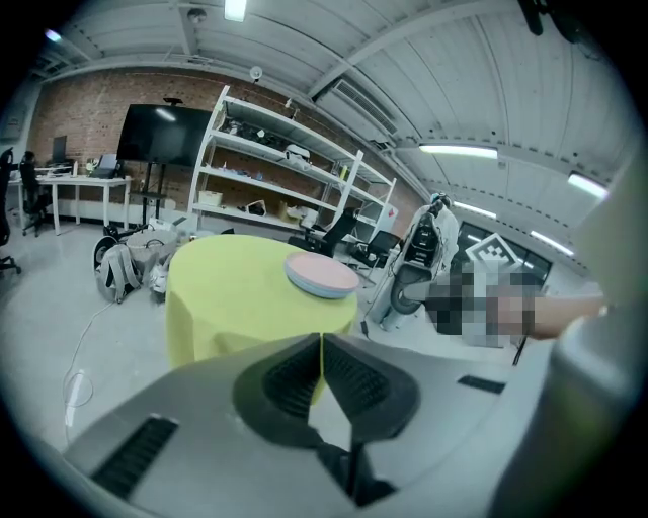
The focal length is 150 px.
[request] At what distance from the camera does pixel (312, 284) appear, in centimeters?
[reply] 38.3 centimeters.
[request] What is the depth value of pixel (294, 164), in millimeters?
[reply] 1716 millimeters.
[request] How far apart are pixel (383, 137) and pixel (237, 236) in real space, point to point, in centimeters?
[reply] 290.2 centimeters.
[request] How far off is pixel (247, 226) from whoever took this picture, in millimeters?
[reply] 2300 millimeters.
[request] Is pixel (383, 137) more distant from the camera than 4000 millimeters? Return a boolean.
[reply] False
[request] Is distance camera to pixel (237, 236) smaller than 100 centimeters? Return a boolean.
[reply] True
